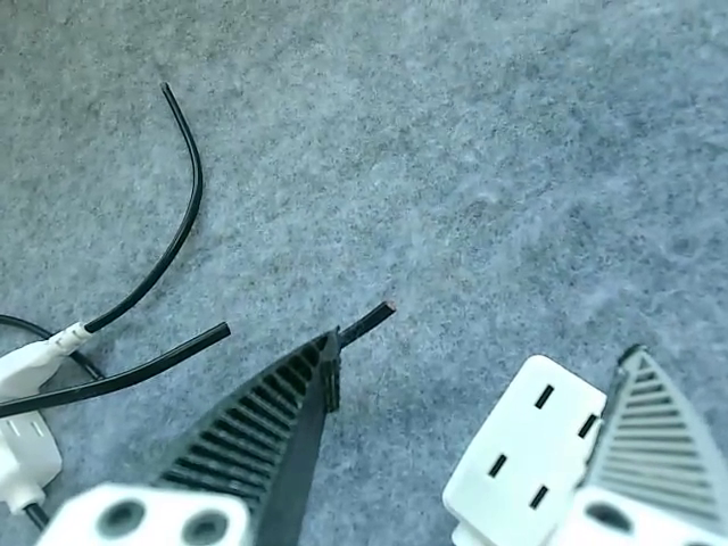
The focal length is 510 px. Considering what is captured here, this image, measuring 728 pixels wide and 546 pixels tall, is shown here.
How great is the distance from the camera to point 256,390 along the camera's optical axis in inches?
4.11

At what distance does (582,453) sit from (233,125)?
175mm

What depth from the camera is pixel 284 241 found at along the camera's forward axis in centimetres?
19.1

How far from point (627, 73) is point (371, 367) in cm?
12.8

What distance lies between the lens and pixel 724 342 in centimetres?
13.9

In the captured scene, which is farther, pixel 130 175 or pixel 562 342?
pixel 130 175

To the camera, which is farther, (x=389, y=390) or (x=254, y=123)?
(x=254, y=123)

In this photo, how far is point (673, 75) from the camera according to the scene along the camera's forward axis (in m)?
0.165

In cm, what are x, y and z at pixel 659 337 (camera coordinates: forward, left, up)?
(14.5, -8.3, -1.8)

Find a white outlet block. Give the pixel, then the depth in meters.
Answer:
(528, 454), 0.133 meters

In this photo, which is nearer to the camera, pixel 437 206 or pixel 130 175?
pixel 437 206

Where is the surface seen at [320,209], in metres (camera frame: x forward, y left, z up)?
(0.191, 0.016, 0.024)

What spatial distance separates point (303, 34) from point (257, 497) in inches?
7.56

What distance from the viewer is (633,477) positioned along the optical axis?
8.3cm

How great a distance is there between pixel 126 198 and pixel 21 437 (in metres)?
0.101

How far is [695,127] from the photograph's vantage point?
15.8 centimetres

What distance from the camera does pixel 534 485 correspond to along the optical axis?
131 mm

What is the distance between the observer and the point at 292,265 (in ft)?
0.615
